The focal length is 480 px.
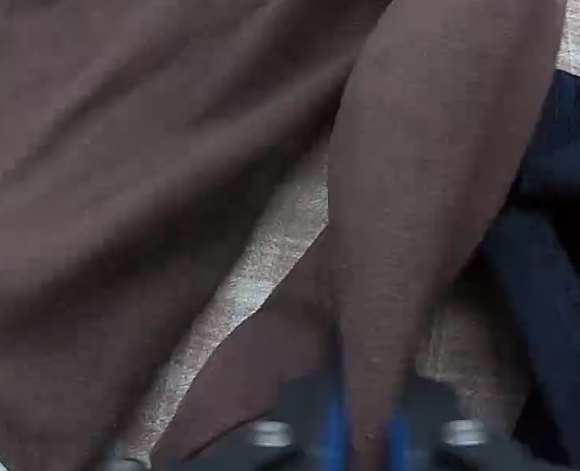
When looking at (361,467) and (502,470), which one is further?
(361,467)

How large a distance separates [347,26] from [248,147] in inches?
2.24

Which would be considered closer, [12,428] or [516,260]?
[516,260]

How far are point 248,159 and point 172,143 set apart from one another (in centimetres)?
3.1

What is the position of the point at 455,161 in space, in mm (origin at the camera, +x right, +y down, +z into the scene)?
(38, -17, 105)

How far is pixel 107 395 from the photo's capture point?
0.163m

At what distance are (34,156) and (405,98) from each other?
166mm

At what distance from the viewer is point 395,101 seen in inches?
4.23

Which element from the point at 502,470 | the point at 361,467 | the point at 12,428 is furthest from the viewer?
the point at 12,428

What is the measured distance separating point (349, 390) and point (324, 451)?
0.060 ft

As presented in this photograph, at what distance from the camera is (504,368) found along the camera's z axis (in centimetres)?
12.4

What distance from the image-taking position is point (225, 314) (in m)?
0.162

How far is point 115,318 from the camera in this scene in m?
0.167

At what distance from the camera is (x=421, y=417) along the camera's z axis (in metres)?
0.084

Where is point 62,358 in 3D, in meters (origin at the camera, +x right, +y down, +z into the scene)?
(-0.089, 0.047, 0.167)

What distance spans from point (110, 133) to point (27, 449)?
0.133m

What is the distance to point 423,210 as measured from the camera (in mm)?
102

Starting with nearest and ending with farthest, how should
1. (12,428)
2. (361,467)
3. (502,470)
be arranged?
(502,470), (361,467), (12,428)

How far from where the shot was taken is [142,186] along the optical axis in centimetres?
16.4

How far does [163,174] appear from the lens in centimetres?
16.4

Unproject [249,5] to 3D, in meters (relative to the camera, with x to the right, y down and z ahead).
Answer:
(-0.018, -0.089, 0.173)

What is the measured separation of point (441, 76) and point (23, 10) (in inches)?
10.47

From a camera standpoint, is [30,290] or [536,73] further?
[30,290]
